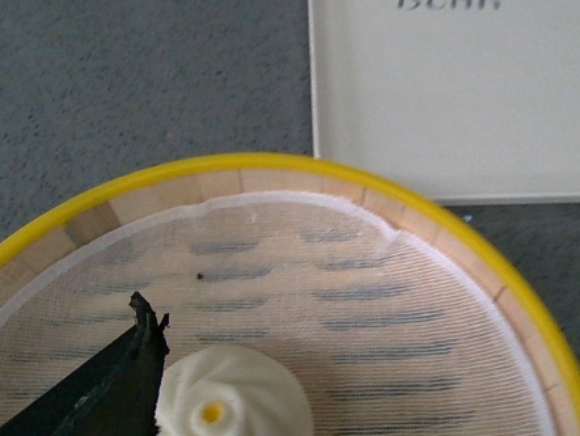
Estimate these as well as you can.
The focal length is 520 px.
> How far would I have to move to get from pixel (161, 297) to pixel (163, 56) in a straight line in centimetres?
19.8 cm.
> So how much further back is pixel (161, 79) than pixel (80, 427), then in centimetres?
26.6 cm.
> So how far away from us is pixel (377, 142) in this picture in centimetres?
30.3 cm.
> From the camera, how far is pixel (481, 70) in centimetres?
34.5 cm.
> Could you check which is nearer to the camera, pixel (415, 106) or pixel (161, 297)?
Pixel (161, 297).
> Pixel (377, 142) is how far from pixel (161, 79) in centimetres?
14.4 cm.
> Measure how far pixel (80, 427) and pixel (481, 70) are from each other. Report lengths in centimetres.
34.0 cm.
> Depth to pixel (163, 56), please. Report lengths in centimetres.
35.3 cm.
